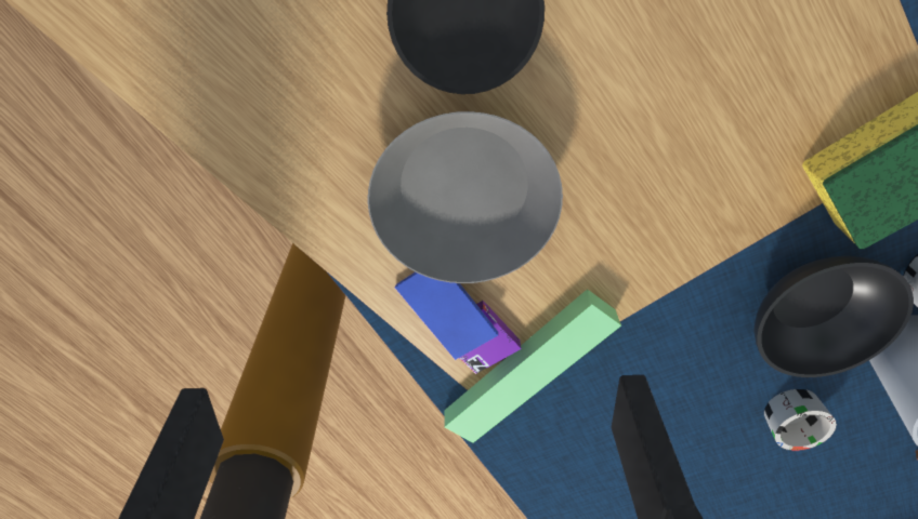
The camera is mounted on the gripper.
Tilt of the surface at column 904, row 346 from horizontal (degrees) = 82 deg
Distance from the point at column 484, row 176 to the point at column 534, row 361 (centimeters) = 16.6 centimeters
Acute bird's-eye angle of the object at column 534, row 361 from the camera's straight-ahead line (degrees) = 41 deg
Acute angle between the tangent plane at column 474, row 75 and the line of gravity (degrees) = 48 deg
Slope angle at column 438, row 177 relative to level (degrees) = 0 deg
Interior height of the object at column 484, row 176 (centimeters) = 2.5 centimeters
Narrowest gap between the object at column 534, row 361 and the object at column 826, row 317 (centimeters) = 9.8 centimeters
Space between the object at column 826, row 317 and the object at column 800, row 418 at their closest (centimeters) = 5.4 centimeters
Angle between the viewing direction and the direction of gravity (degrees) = 34 deg
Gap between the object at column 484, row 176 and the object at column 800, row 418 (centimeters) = 29.0 centimeters
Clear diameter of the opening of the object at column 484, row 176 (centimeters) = 12.4 centimeters
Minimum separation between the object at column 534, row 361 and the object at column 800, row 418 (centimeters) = 18.7 centimeters
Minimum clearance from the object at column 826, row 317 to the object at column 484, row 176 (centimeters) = 17.3 centimeters
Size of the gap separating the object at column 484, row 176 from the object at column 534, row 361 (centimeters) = 7.3 centimeters
